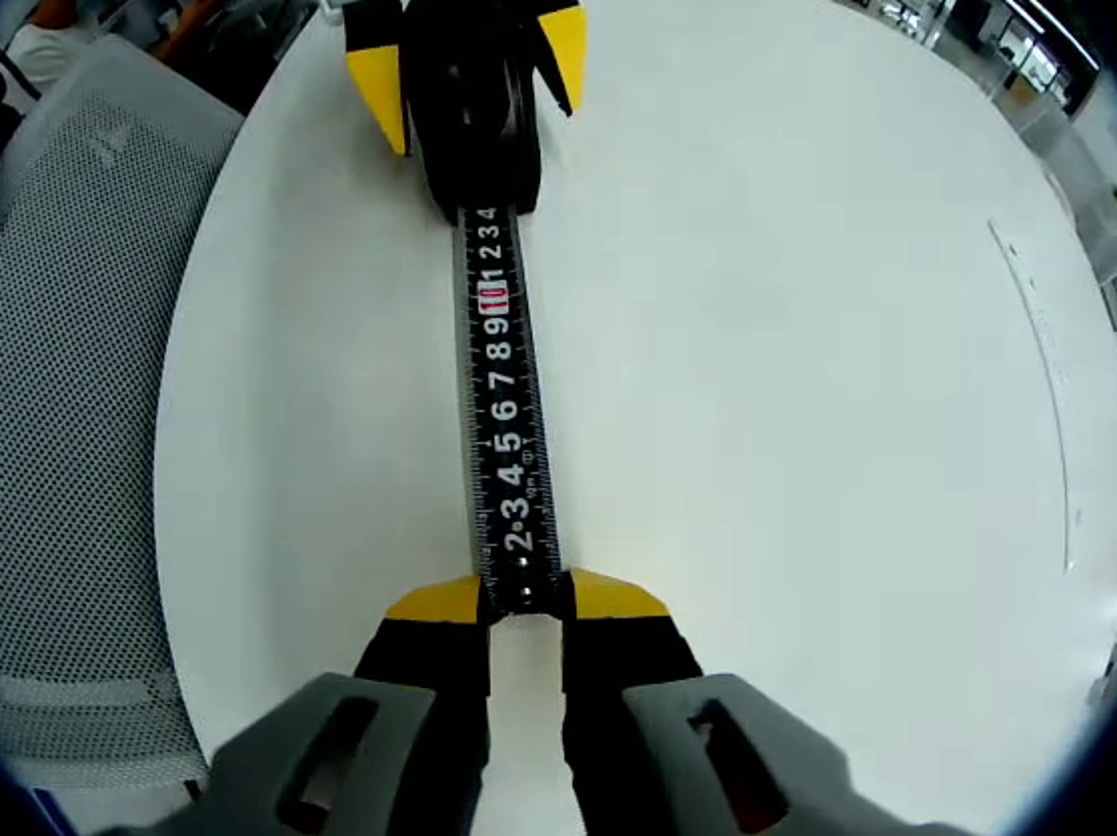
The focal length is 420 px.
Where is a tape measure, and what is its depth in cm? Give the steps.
Position in the image: (505, 435)
Edges: (464, 417), (542, 407)
Apparent size = √((542 − 464)² + (417 − 407)²) = 79 px
Real size ≈ 2.4 cm
Distance from the camera = focal length × real size ÷ apparent size = 420 × 2.4 ÷ 79 = 12.8 cm
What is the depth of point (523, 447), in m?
0.127
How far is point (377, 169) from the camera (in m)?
0.184
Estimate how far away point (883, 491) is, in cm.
12.5
